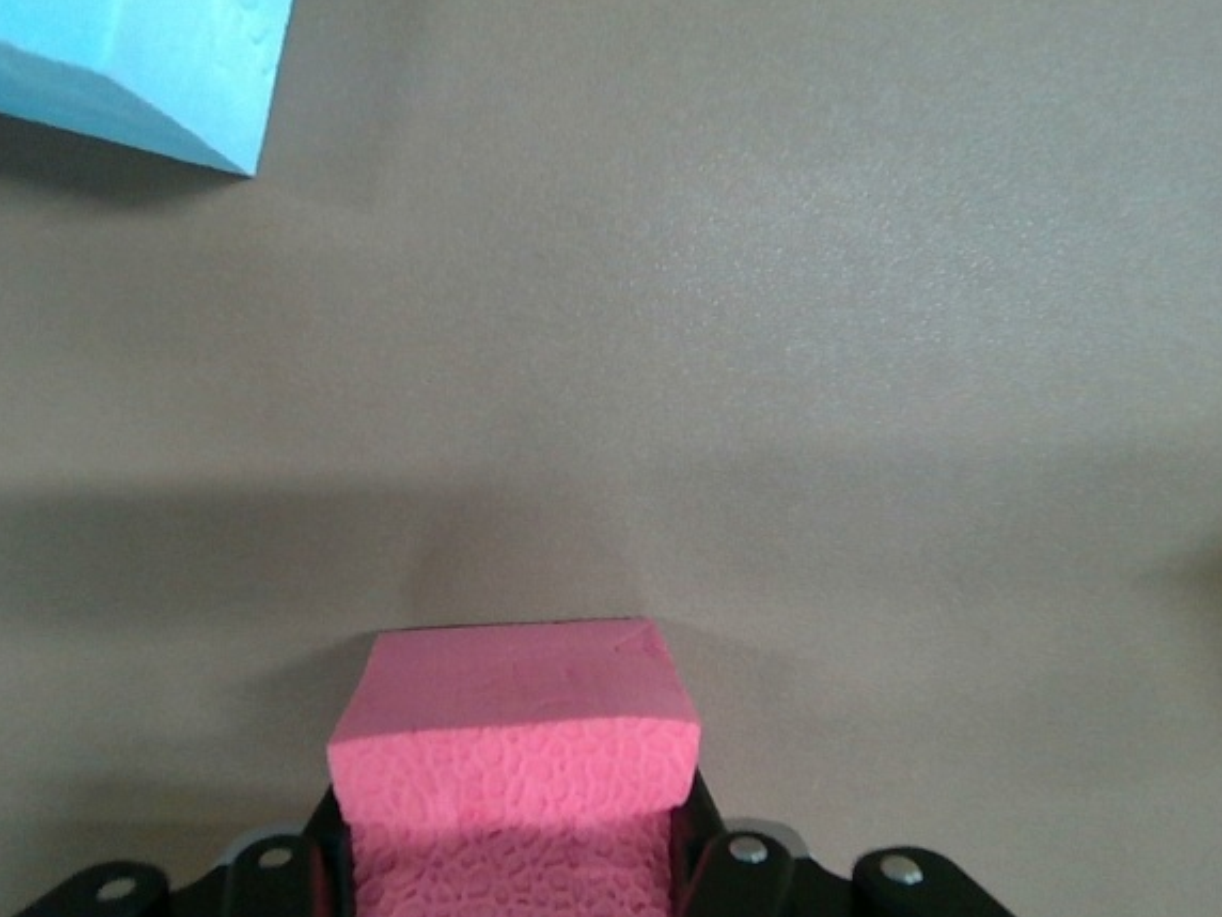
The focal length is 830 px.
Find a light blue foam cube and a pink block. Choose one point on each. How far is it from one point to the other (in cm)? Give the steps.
Light blue foam cube: pixel (137, 52), depth ≈ 12.3 cm
Pink block: pixel (513, 764), depth ≈ 12.2 cm
Offset across the image ≈ 12.0 cm
Depth offset = 12.3 - 12.2 = 0.1 cm
Distance = sqrt(offset across the image^2 + depth offset^2) = sqrt(12.0^2 + 0.1^2) = 12.0 cm
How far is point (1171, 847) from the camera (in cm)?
19.5
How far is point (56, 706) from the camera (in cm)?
18.5
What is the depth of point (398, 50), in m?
0.173
